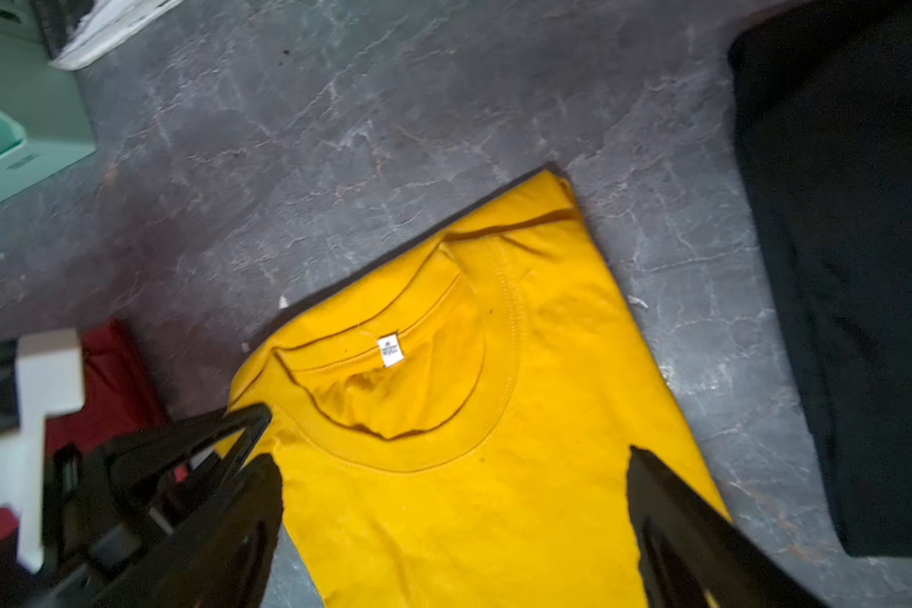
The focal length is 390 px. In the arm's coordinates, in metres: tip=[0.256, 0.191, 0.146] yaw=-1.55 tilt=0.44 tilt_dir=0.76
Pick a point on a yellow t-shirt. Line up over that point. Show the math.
Yellow t-shirt: pixel (451, 459)
Going straight down, the gripper lands at: (519, 318)
Gap right in the picture ≈ -0.040 m
Gap up in the picture ≈ -0.091 m
Picture right, in the arm's axes = (cos(yaw), sin(yaw)) = (cos(-1.55), sin(-1.55)) = (0.021, -1.000)
Picture up, in the arm's axes = (-sin(yaw), cos(yaw)) = (1.000, 0.021)
Move = gap right × picture right + gap up × picture up = -0.040 × (0.021, -1.000) + (-0.091) × (1.000, 0.021) = (-0.092, 0.038) m
Target = tip + move = (0.256, 0.191) + (-0.092, 0.038) = (0.164, 0.229) m
Distance to move = √((-0.092)² + 0.038²) = 0.100 m
Lined up already (within 0.02 m)? 0.100 ≥ 0.02, so no
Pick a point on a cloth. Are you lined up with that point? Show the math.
Cloth: pixel (870, 89)
Going straight down, the gripper lands at: (519, 318)
Gap right in the picture ≈ 0.136 m
Gap up in the picture ≈ 0.104 m
Picture right, in the arm's axes = (cos(yaw), sin(yaw)) = (cos(-1.55), sin(-1.55)) = (0.021, -1.000)
Picture up, in the arm's axes = (-sin(yaw), cos(yaw)) = (1.000, 0.021)
Move = gap right × picture right + gap up × picture up = 0.136 × (0.021, -1.000) + 0.104 × (1.000, 0.021) = (0.107, -0.134) m
Target = tip + move = (0.256, 0.191) + (0.107, -0.134) = (0.363, 0.057) m
Distance to move = √(0.107² + (-0.134)²) = 0.171 m
Lined up (within 0.02 m)? 0.171 ≥ 0.02, so no
